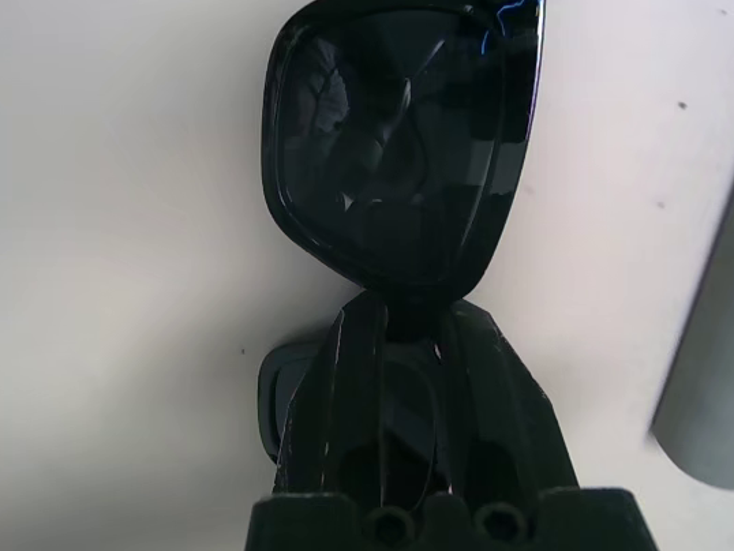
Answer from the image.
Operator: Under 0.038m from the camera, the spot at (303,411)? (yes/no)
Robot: No.
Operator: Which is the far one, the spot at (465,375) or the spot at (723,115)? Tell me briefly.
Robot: Looks like the spot at (723,115).
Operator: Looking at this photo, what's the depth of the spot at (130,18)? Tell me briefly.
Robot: Its depth is about 0.100m.
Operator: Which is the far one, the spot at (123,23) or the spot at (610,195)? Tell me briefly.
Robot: Looks like the spot at (610,195).
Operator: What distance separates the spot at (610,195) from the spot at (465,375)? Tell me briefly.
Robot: Roughly 0.073m in a straight line.
